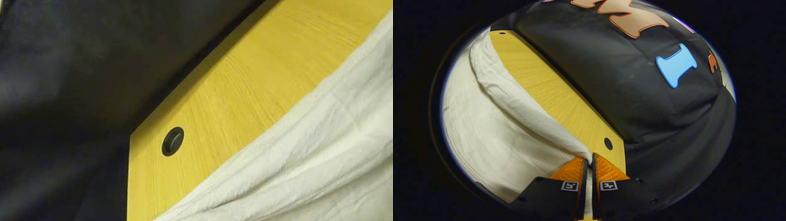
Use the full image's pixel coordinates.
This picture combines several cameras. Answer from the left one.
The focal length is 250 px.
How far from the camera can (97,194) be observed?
536 millimetres

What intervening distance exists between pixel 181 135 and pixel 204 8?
24.4 centimetres

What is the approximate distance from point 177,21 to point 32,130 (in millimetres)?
356

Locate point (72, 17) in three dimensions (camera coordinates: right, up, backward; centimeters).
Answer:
(-17.2, 15.7, -28.9)

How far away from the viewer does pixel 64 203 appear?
1.640ft

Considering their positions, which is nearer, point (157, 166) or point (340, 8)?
point (340, 8)

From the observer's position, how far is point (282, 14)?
334mm

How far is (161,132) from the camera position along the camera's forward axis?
1.467 feet

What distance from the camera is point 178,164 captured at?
35.2 centimetres

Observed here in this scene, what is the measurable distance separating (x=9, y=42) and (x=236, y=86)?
13.55 inches

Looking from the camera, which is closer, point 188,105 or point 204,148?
point 204,148

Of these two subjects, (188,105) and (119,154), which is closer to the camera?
(188,105)

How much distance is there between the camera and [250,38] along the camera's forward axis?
370 millimetres

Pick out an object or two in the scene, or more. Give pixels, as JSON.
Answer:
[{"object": "white trousers", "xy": [363, 167]}]

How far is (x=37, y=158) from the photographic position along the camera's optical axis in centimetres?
42.3

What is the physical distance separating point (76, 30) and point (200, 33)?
0.210 metres

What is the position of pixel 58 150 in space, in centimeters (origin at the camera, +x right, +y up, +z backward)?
(-29.3, -9.5, -44.5)

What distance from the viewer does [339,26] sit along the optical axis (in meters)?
0.238
